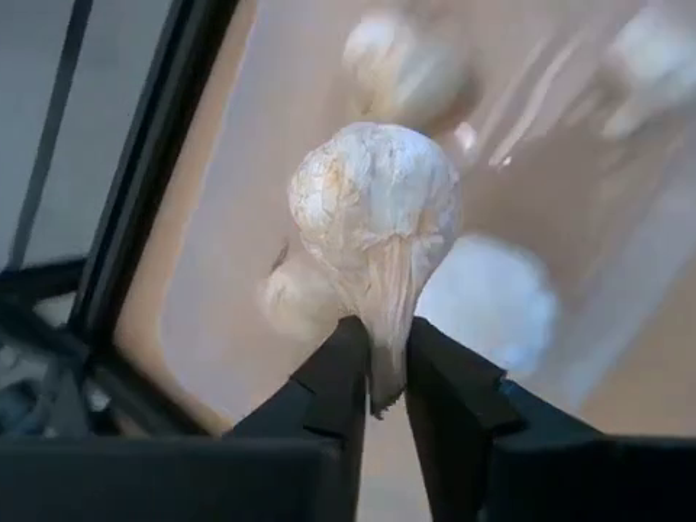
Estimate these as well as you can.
Range to point x=92, y=316 (centimetres)? Use a full sentence.
In this image, the depth of point x=92, y=316 is roughly 27.8 cm.

If you measured from the camera, would point x=380, y=445 or point x=7, y=453 be closer? Use a full sentence.
Measured from the camera, the closer of point x=380, y=445 and point x=7, y=453 is point x=7, y=453.

I'd like the distance from the camera to point x=219, y=160. (Unit: centimetres) Use a full sentence.
From the lens, point x=219, y=160 is about 24.3 cm away.

the depth at point x=158, y=248 (centimetres)? Use a full sentence.
Point x=158, y=248 has a depth from the camera of 26.9 cm.

How far is point x=563, y=231 from where the picture was taken (centimetres)? Use a full sentence.
The z-distance from the camera to point x=563, y=231 is 18.7 cm.

how far away is point x=445, y=70 from the camera in this shot
(Unit: centimetres) Use a full sentence.
Point x=445, y=70 lies at roughly 19.3 cm from the camera.

